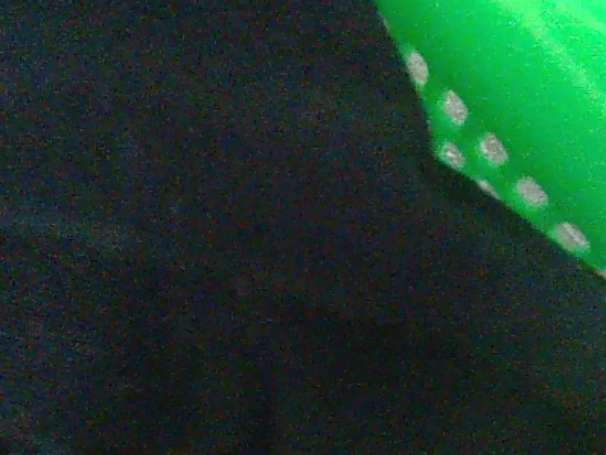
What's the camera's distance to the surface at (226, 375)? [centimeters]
7.3 cm.
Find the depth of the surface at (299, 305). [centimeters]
7.1 cm.
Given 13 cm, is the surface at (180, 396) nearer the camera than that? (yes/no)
Yes.
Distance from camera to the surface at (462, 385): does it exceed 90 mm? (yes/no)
No.
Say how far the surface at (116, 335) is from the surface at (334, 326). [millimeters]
27 mm.
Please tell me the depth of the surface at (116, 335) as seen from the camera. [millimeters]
74 mm.
